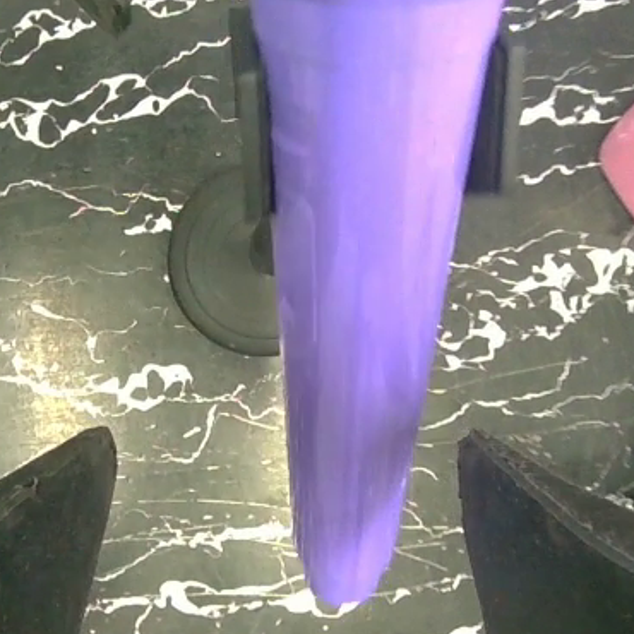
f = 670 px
how much left or right till im lined up with the black round-base desk stand located at (218, 252)
In inches, please.
=> 1.5 in to the left
Project the fingertip-to-black round-base desk stand located at (218, 252) vector onto the approach axis: how long is it (inches)?
=> 7.9 in
